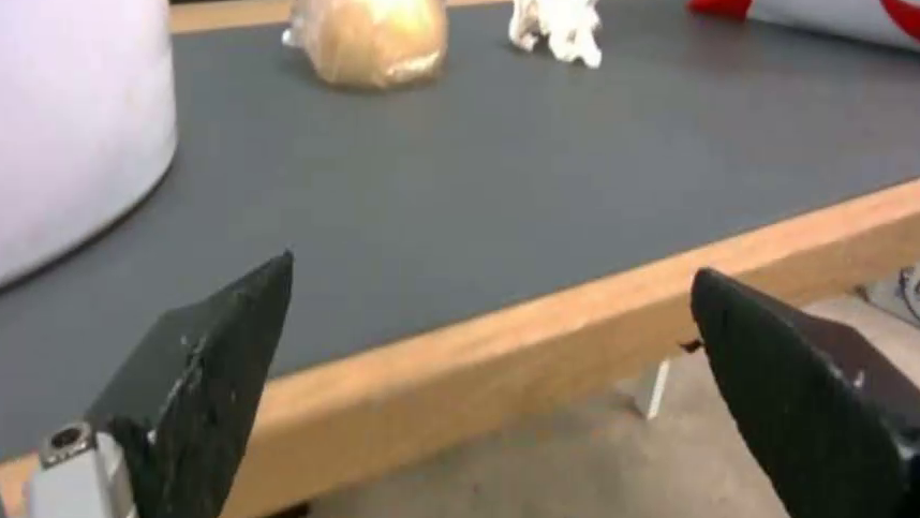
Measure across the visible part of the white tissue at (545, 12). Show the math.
Real size ≈ 6.2 cm
Edges: (514, 6), (599, 24)
Size in pixels = √((599 - 514)² + (24 - 6)²) = 87 px
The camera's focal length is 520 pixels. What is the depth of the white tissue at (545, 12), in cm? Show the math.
Distance = focal length · real size / size in pixels = 520 · 6.2 / 87 = 37.1 cm
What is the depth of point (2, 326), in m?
0.153
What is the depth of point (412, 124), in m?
0.277
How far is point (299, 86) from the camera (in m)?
0.323
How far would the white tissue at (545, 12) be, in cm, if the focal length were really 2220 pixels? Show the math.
Distance = focal length · real size / size in pixels = 2220 · 6.2 / 87 = 158.2 cm
